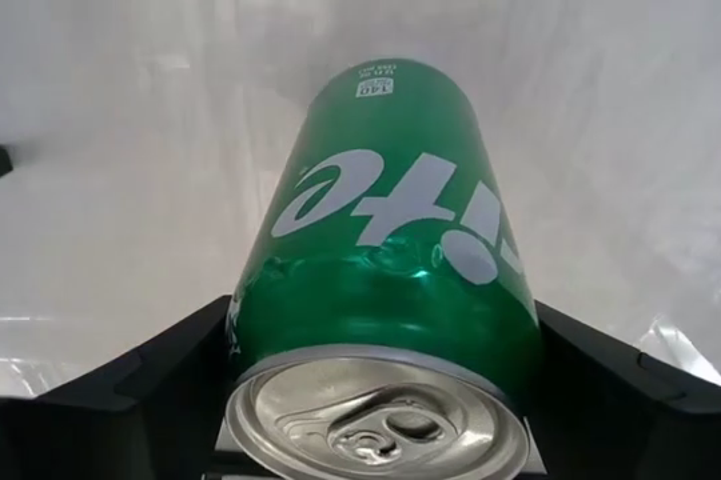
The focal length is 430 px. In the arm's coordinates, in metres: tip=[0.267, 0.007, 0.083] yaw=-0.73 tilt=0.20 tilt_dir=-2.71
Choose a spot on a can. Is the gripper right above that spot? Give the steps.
Can: pixel (382, 324)
Where the gripper would land: (351, 319)
Offset right in the image ≈ 0.004 m
Offset up in the image ≈ 0.027 m
Image right, in the arm's axes = (cos(yaw), sin(yaw)) = (cos(-0.73), sin(-0.73)) = (0.745, -0.667)
Image up, in the arm's axes = (-sin(yaw), cos(yaw)) = (0.667, 0.745)
Move = offset right · image right + offset up · image up = 0.004 · (0.745, -0.667) + 0.027 · (0.667, 0.745) = (0.021, 0.017) m
Goal = tip + move = (0.267, 0.007) + (0.021, 0.017) = (0.288, 0.024) m
Distance to move = √(0.021² + 0.017²) = 0.027 m
Lined up (within 0.02 m)? 0.027 ≥ 0.02, so no
